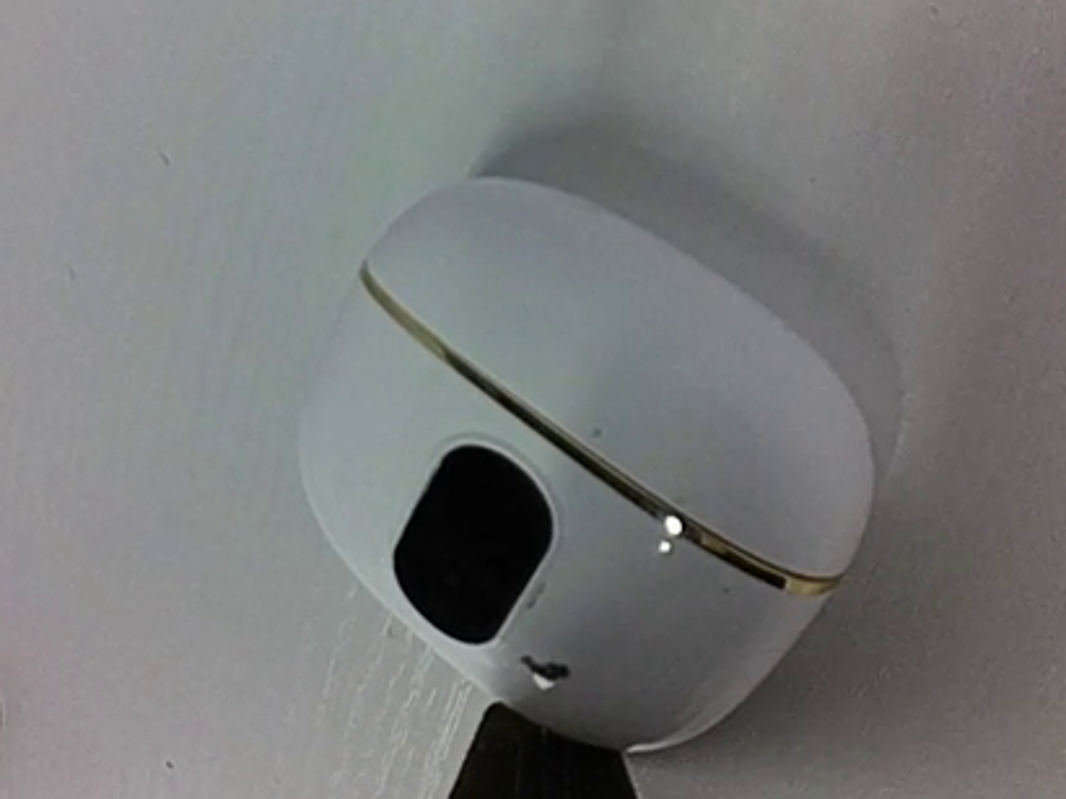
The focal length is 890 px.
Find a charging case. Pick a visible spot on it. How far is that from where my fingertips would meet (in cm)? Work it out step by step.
Where the fingertips would meet: at (533, 739), depth ≈ 9.3 cm
Charging case: at (577, 457), depth ≈ 6.9 cm
Ahead = object depth − fingertip depth = 6.9 − 9.3 = -2.4 cm
Right of the fingertips ≈ 0.4 cm
Down from the fingertips ≈ -3.8 cm
Straight-line distance = √(ahead² + right² + down²) = √((-2.4)² + 0.4² + (-3.8)²) = 4.5 cm
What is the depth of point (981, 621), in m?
0.076
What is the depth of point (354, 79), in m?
0.108
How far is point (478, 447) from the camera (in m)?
0.073
